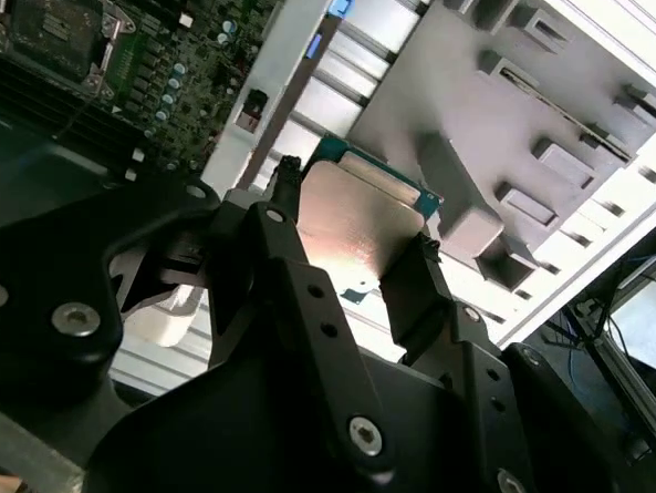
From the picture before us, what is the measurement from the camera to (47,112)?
1.146ft

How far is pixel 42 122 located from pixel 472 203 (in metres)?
0.343

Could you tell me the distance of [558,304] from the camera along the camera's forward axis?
0.477 m

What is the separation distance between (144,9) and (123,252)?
0.302 meters

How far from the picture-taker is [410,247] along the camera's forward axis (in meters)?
0.150

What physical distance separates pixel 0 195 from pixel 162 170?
119 mm

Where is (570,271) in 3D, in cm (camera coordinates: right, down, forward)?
(24.9, 2.6, 45.4)

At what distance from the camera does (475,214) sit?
25.5cm

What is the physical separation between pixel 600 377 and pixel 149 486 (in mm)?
2032

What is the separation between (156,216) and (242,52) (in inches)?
10.81

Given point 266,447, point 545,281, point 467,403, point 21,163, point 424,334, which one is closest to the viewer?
point 266,447

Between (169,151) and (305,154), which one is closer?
(169,151)

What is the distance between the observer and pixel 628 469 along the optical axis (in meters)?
0.086

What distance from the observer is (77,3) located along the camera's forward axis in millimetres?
308

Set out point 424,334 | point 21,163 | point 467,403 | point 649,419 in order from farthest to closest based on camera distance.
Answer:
point 649,419 → point 21,163 → point 424,334 → point 467,403

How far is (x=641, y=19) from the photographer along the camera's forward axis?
32.5 centimetres

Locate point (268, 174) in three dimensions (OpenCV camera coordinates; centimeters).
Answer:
(-5.5, -6.6, 40.2)

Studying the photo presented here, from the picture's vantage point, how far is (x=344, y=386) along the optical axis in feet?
0.221

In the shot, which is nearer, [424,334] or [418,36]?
[424,334]

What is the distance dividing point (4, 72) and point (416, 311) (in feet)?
1.235

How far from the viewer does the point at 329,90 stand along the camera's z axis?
361 millimetres

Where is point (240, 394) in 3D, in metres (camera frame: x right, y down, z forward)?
(-0.013, 0.023, 0.066)

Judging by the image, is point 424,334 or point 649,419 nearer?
point 424,334
